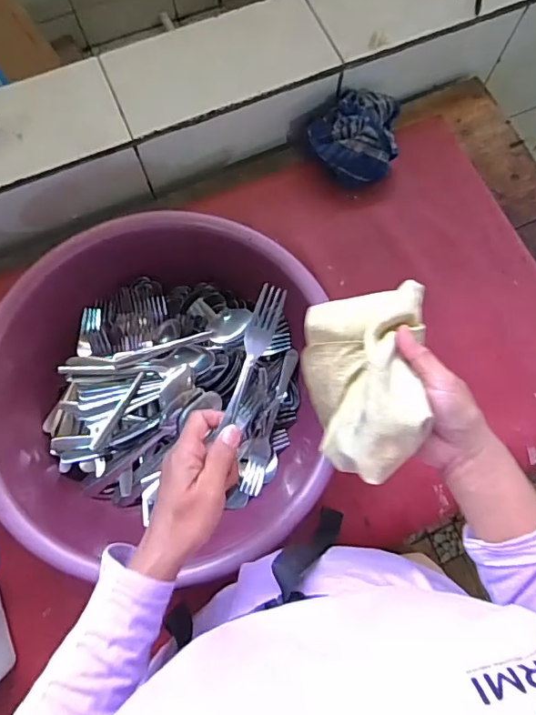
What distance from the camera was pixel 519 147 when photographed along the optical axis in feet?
2.472

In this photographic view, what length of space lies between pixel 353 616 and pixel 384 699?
6.2cm

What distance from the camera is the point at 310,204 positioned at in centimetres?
72.1

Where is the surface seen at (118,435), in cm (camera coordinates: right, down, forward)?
(-17.4, 8.9, 60.0)

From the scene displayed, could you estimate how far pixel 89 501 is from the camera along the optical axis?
605mm

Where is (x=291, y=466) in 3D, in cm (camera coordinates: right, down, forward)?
(2.8, 12.5, 60.2)

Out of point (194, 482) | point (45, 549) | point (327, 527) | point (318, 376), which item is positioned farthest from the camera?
point (327, 527)

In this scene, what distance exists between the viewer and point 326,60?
666mm

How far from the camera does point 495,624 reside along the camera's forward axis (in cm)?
28.6

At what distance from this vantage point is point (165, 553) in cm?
36.2

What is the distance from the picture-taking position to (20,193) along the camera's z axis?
0.641 m

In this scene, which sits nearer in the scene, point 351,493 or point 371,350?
point 371,350

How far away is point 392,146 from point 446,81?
214mm

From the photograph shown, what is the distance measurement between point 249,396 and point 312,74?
1.446 ft

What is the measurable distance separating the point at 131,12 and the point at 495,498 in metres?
1.741

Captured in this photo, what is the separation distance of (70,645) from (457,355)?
0.538 metres

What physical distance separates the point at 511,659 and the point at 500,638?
13 millimetres

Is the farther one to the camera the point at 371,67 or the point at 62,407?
the point at 371,67

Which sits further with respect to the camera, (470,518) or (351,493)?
(351,493)

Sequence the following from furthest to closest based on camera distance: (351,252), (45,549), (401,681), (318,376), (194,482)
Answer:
(351,252) > (45,549) > (318,376) > (194,482) > (401,681)

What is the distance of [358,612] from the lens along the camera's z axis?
328 mm

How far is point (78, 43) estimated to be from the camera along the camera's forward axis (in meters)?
1.515

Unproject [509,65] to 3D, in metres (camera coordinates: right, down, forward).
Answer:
(0.517, -0.626, 1.047)
